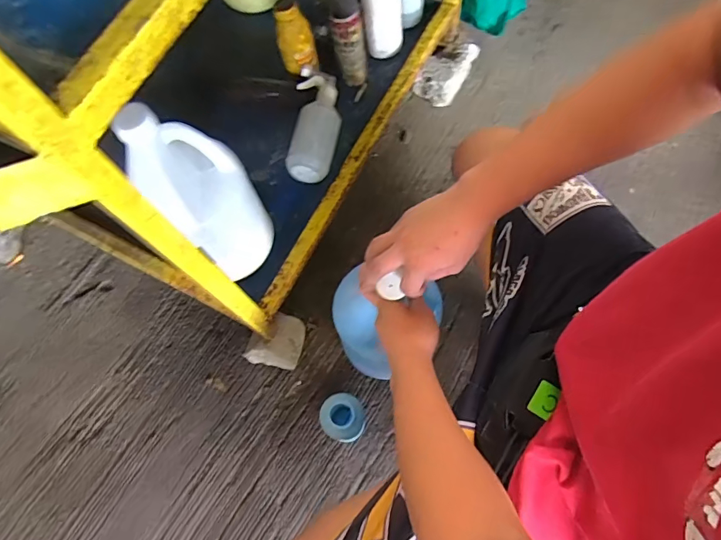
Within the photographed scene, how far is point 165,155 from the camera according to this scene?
50.2cm

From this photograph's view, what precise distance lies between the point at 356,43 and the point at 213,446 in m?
0.717

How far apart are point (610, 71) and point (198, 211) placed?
0.463 metres

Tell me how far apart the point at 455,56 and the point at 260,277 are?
2.045 ft

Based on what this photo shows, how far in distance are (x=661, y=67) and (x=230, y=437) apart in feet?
2.362

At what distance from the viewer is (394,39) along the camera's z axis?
845 mm

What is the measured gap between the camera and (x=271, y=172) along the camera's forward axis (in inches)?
31.21

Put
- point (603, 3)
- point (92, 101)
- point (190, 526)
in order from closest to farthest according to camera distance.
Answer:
point (92, 101)
point (190, 526)
point (603, 3)

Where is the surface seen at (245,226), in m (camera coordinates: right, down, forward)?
(-0.176, -0.065, 0.674)

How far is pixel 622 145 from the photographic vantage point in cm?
37.1

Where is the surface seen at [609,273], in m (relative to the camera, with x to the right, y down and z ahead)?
(0.267, 0.005, 0.468)

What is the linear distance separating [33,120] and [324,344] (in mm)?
573

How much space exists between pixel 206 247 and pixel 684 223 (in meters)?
0.885

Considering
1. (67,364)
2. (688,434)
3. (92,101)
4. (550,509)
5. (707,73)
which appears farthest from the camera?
(67,364)

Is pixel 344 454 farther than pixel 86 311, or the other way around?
pixel 86 311

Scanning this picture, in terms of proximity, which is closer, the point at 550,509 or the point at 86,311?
the point at 550,509

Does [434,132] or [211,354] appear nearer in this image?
[211,354]

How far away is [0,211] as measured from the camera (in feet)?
0.950

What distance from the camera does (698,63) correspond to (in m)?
0.322

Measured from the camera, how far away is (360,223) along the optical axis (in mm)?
850

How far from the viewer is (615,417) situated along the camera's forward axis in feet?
0.972

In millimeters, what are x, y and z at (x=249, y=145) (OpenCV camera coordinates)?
(-202, -223, 813)

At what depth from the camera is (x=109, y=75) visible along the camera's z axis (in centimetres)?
28.4
